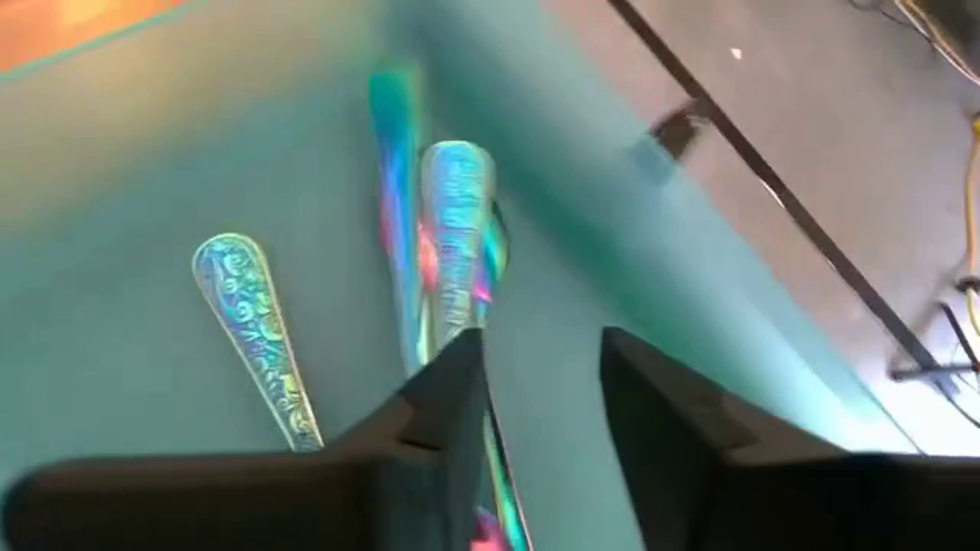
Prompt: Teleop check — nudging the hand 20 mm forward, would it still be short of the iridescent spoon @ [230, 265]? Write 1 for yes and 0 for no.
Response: 1

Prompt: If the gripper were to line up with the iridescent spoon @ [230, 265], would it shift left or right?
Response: Left

